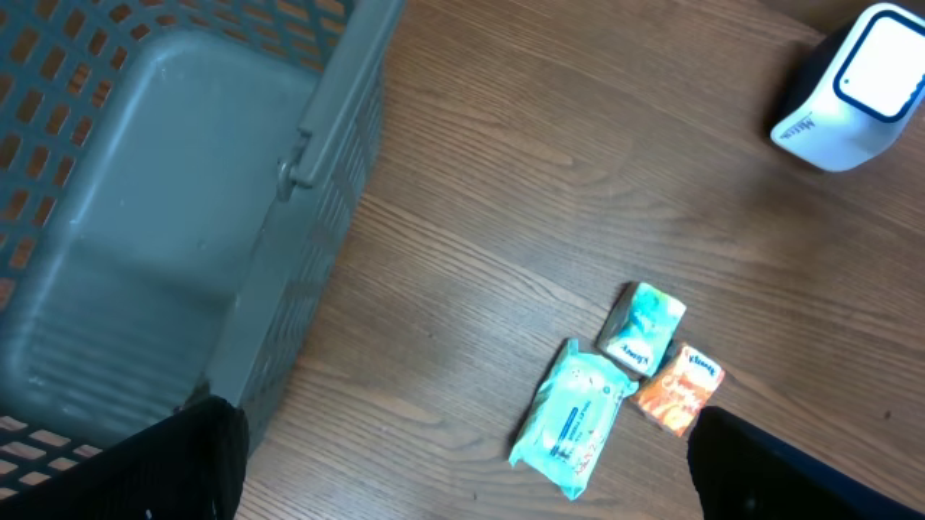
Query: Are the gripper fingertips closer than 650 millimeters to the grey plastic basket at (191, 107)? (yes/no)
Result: yes
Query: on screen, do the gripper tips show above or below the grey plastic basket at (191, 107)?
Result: below
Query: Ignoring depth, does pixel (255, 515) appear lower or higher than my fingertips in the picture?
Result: lower
